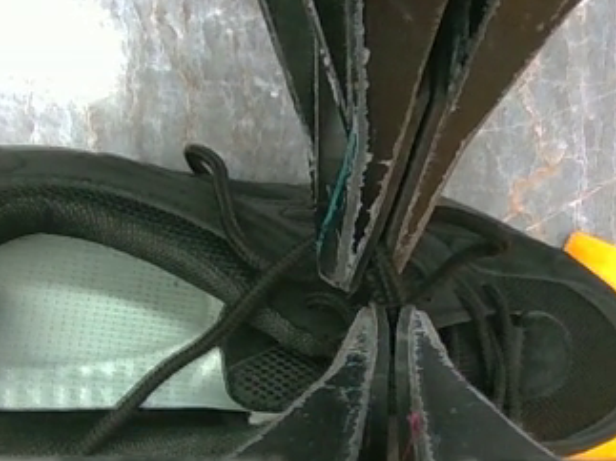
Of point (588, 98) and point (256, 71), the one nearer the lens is point (256, 71).
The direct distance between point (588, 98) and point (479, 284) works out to 15.0 cm.
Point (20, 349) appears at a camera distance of 21.6 cm.
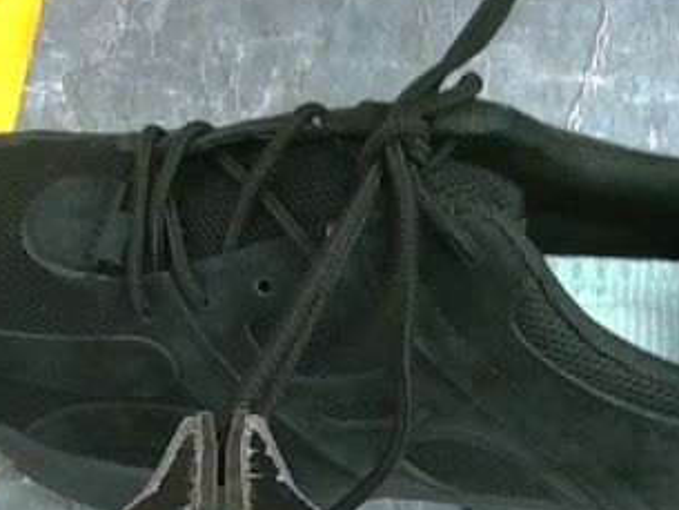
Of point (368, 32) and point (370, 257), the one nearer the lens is point (370, 257).
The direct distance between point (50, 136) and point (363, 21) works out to 15.1 cm.
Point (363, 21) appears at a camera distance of 34.7 cm.
